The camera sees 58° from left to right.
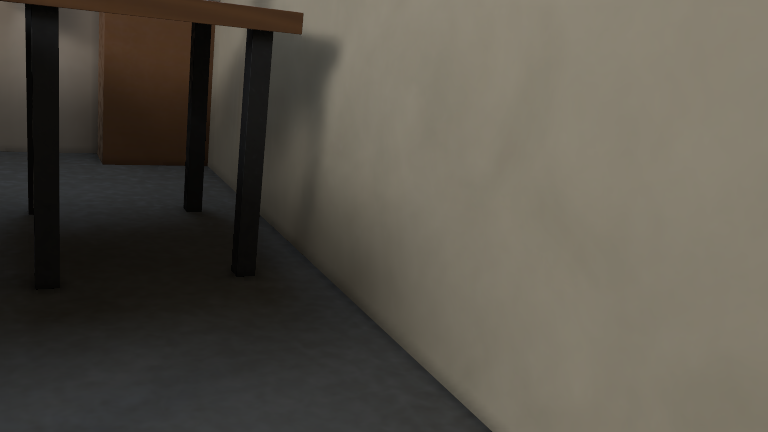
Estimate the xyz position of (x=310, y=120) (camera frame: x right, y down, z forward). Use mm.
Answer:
(-245, -318, 2291)

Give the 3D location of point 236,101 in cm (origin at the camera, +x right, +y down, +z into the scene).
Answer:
(-65.2, -50.6, 303.8)

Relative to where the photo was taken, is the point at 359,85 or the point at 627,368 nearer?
the point at 627,368

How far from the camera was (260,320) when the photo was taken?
183.3 cm

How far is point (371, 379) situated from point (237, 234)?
0.718 meters

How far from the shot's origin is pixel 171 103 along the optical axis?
10.947 ft

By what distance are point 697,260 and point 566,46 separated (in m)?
0.452

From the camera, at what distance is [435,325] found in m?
1.633

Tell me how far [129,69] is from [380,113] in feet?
6.025

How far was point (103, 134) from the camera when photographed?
3.235 m

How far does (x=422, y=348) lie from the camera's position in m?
1.688

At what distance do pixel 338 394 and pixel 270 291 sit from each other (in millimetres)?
591

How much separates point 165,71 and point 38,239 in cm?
165.4

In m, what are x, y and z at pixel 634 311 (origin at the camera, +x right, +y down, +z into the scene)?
(0.404, 0.154, 1.107)

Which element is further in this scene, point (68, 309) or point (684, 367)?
point (68, 309)

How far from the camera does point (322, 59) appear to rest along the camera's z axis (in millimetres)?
2192

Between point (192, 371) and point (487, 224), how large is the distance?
28.78 inches

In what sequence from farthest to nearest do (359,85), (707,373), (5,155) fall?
(5,155) → (359,85) → (707,373)

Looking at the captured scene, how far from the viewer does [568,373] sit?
48.92 inches

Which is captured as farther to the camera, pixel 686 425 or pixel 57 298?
pixel 57 298

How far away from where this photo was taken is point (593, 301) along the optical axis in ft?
3.889

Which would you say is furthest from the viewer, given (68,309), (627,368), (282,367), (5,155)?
(5,155)

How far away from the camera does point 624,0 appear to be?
1.112m
